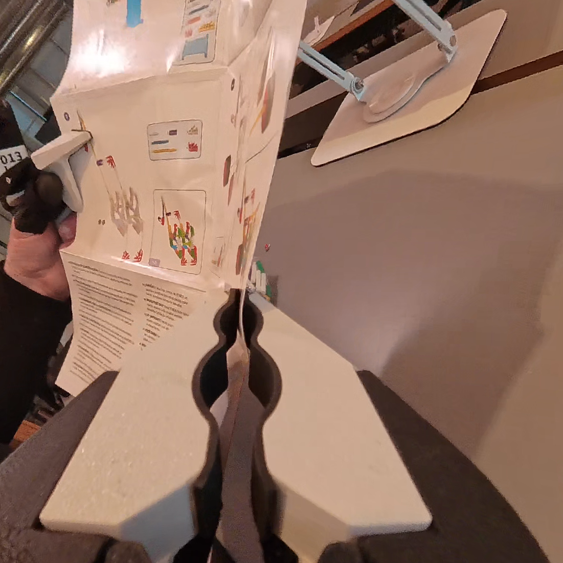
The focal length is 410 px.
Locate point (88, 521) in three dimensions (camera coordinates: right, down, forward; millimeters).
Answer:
(-30, 37, 56)

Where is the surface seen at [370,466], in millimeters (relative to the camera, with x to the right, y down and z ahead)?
(15, 33, 71)

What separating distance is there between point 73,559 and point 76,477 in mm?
14

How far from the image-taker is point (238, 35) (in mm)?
177

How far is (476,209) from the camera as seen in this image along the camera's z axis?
369 mm

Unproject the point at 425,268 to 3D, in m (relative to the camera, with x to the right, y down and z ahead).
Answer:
(0.117, -0.006, 0.364)

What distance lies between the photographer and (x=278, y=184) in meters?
0.678

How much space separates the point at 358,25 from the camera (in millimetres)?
1977

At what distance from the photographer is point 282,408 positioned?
82 millimetres

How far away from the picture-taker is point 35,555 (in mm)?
50

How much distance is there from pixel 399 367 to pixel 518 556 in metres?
0.266

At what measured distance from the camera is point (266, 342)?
10.3 centimetres

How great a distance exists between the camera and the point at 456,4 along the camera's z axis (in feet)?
8.605

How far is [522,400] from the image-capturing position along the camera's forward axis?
25.0 centimetres
